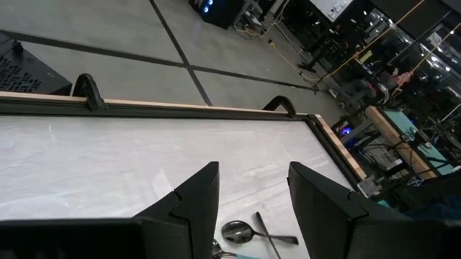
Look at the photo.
I'd like the distance from the camera to the black spoon at pixel (238,232).
15.4 in
From the wrist camera's point of view, how high or low is the black spoon at pixel (238,232) relative to the gripper's aim?
9.4 in down
The black spoon at pixel (238,232), left or right of the fingertips, and how much?
0.1 in left
